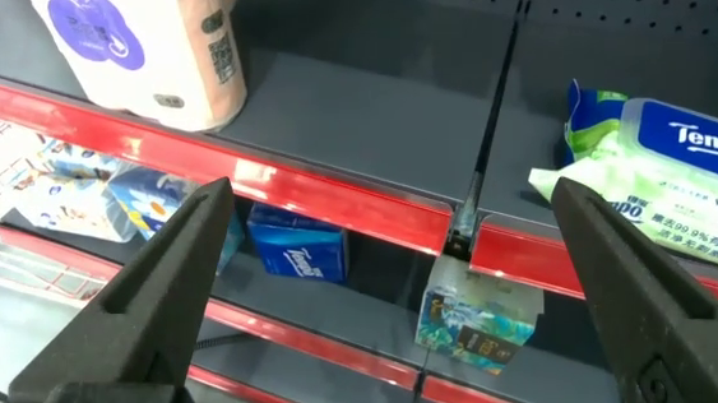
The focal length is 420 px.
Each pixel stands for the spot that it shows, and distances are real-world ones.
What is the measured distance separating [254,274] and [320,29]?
45.4cm

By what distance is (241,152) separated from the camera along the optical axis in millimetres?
365

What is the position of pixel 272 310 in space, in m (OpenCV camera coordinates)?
(-0.147, 0.187, 0.720)

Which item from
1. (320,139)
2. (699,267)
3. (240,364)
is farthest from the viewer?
(240,364)

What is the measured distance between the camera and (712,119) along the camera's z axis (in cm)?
30.0

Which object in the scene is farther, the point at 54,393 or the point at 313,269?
the point at 313,269

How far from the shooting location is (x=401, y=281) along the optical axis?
29.22 inches

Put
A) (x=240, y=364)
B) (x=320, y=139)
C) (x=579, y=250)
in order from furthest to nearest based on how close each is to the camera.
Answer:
1. (x=240, y=364)
2. (x=320, y=139)
3. (x=579, y=250)

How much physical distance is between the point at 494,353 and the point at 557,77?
1.228ft

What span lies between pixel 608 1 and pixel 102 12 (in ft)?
1.582

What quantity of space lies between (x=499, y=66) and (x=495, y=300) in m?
0.266

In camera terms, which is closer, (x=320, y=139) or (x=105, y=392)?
(x=105, y=392)

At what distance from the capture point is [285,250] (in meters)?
0.685

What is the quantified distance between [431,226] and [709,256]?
0.182 m

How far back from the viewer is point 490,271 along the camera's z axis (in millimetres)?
327

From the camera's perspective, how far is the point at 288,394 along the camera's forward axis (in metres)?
0.996

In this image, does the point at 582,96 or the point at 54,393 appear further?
the point at 582,96

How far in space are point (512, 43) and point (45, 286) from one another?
131.9 cm

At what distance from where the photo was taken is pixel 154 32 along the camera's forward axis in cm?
30.4

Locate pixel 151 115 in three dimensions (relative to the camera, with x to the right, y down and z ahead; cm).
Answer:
(-17.9, -7.4, 36.6)

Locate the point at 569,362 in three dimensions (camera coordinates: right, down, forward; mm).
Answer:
(330, 253, 658)

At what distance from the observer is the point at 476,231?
0.323 meters

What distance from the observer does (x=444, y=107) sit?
0.397 m
